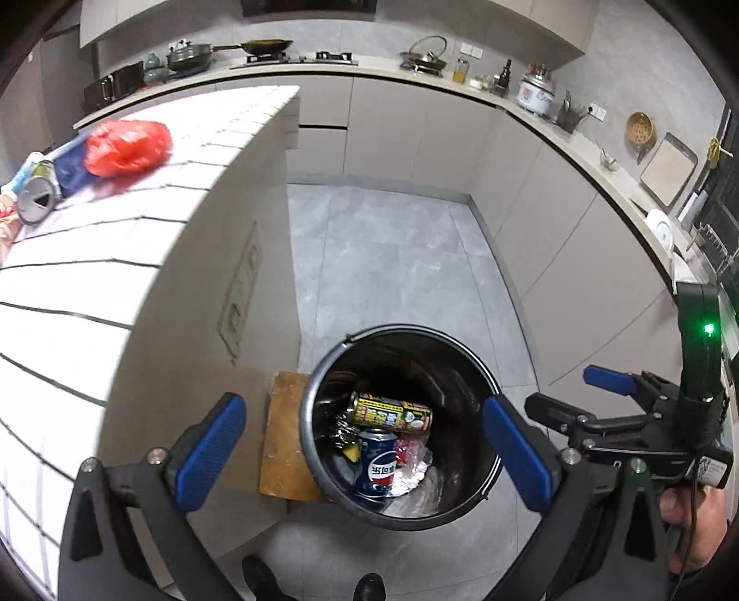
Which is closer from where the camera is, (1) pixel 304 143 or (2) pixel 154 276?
(2) pixel 154 276

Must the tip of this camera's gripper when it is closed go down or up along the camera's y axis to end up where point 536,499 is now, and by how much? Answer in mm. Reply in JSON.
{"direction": "down", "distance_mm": 19}

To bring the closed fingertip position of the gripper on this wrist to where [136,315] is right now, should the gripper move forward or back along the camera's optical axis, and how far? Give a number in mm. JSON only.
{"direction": "back", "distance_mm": 26}

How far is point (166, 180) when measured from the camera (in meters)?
0.16

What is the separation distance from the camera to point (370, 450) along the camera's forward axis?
40.8cm

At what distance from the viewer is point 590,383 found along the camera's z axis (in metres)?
0.19

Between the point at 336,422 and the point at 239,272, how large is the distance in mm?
278

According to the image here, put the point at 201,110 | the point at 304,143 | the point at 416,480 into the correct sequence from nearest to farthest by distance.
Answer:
1. the point at 201,110
2. the point at 416,480
3. the point at 304,143

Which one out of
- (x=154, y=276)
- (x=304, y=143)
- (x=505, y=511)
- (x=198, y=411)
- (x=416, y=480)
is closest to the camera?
(x=154, y=276)

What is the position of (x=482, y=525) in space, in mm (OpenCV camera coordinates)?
(436, 754, 726)

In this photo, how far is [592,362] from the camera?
28.85 inches

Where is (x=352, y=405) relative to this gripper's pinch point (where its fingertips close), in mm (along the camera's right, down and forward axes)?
(-13, 109, 301)

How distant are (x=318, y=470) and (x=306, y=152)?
170.8 cm

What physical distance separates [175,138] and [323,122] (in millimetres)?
1420

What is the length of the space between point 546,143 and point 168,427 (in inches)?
57.79

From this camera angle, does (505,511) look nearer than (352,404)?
No

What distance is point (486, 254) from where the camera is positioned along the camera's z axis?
1513 millimetres

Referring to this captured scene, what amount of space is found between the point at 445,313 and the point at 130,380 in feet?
4.04

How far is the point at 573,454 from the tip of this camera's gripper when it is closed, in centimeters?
9.7

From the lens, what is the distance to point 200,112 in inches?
10.99

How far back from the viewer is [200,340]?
22.0 cm

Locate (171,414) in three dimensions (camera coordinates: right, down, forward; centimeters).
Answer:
(-12.4, 6.5, 14.6)

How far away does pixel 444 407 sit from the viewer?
41.5cm

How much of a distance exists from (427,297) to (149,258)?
1220 mm

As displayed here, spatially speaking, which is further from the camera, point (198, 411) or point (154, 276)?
point (198, 411)

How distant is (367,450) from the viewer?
1.346 ft

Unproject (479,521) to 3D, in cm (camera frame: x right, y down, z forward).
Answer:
(42.2, 73.5, 73.5)
